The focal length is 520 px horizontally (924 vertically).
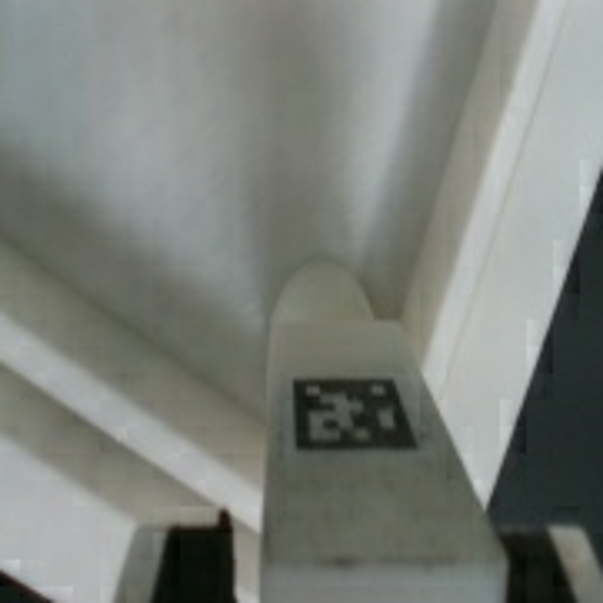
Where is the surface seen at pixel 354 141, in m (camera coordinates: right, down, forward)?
(0.015, -0.025, 0.148)

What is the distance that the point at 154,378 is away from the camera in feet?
0.484

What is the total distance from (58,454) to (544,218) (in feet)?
0.419

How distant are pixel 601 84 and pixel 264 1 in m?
0.085

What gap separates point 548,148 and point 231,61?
0.270 feet

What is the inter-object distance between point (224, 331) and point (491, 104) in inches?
3.18

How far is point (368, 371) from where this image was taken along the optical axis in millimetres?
109

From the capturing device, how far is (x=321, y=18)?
0.466ft

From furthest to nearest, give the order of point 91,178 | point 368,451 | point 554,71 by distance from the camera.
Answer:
point 91,178, point 554,71, point 368,451

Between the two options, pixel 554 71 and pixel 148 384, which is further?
pixel 148 384

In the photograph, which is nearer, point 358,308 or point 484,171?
point 484,171

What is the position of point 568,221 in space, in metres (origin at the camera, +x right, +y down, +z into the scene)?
(0.067, -0.011, 0.130)

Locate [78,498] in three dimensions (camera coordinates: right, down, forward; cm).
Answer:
(-5.7, 2.8, 13.7)

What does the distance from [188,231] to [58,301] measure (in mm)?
36

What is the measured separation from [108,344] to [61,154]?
0.031 metres

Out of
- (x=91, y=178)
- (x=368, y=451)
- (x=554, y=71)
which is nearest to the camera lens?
(x=368, y=451)

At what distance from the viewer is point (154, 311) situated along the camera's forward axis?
151 mm

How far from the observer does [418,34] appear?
14.4cm

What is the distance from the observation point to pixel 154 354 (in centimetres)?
15.1

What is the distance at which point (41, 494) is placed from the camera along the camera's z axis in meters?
0.136

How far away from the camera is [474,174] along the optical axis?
0.430 ft

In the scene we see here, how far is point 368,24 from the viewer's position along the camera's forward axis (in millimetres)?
143
